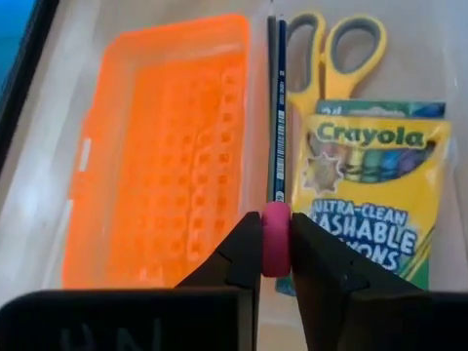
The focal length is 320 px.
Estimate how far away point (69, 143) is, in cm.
34.7
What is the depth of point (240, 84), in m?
0.256
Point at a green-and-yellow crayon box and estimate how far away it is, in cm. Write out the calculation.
Location: (369, 167)
Edges: (294, 183), (437, 205)
Apparent size = sqrt((437 - 294)^2 + (205 - 183)^2) = 145 px
True size ≈ 6.8 cm
Distance from the camera = focal length * true size / apparent size = 320 * 6.8 / 145 = 15.0 cm
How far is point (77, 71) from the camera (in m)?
0.377
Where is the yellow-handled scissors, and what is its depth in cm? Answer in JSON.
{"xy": [343, 79], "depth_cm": 20.5}
